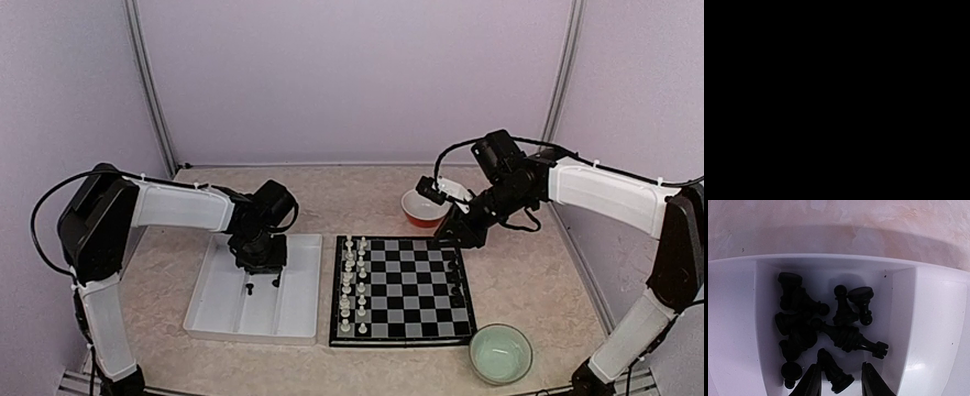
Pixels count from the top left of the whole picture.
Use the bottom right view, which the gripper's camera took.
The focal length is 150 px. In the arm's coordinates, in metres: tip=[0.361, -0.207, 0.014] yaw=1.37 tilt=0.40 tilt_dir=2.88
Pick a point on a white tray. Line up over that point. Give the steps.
White tray: at (937, 323)
Going straight down, the gripper lands at: (841, 369)
Error right in the image ≈ 0.079 m
Error up in the image ≈ 0.028 m
Image right, in the arm's axes = (cos(yaw), sin(yaw)) = (cos(1.37), sin(1.37)) = (0.199, 0.980)
Image up, in the arm's axes = (-sin(yaw), cos(yaw)) = (-0.980, 0.199)
Move = error right · image right + error up · image up = 0.079 · (0.199, 0.980) + 0.028 · (-0.980, 0.199) = (-0.012, 0.083) m
Goal = tip + move = (0.361, -0.207) + (-0.012, 0.083) = (0.349, -0.124) m
Distance to move = √((-0.012)² + 0.083²) = 0.084 m
Lined up already (within 0.02 m)? 0.084 ≥ 0.02, so no
